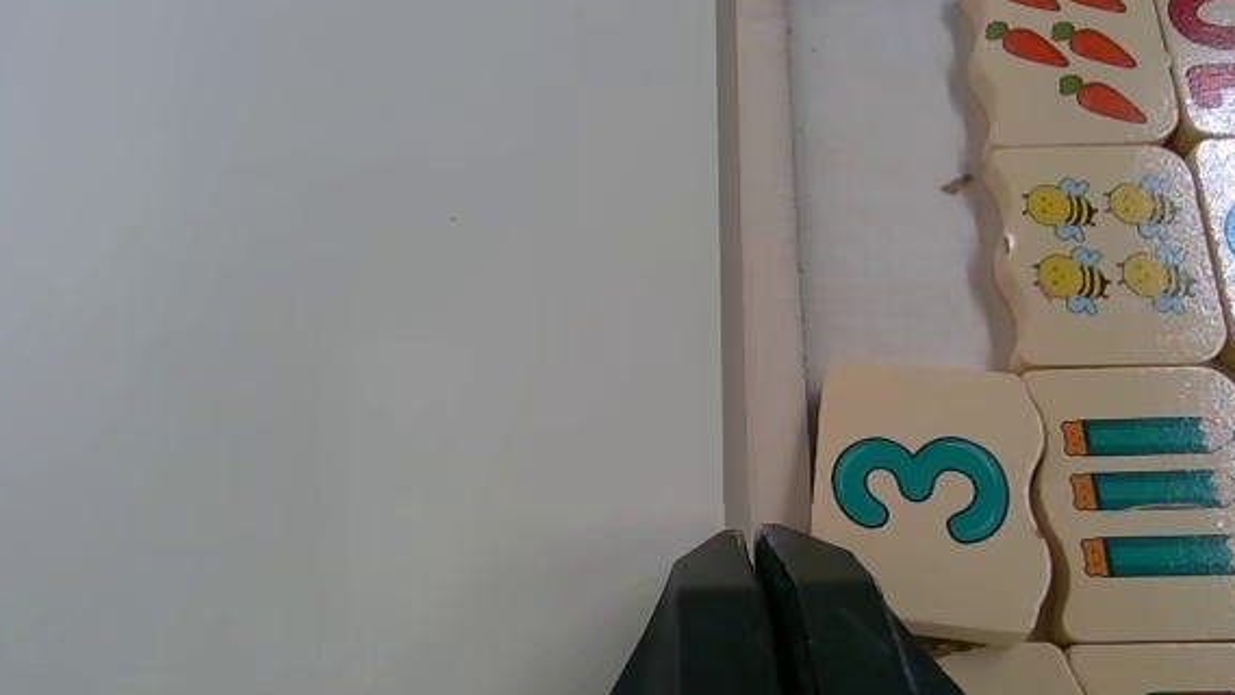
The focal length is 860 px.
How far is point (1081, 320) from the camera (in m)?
0.115
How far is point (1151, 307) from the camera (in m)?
0.115
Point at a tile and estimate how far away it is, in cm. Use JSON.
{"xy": [1153, 502], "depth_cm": 10.5}
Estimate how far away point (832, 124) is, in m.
0.132
